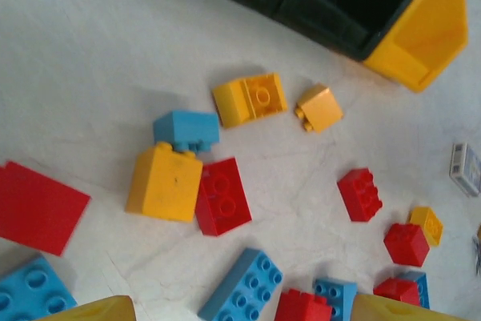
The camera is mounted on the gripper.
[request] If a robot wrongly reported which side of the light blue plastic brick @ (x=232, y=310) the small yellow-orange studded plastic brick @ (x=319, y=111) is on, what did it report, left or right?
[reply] Left
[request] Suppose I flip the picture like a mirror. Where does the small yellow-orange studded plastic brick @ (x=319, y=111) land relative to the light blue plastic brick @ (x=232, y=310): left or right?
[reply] Left
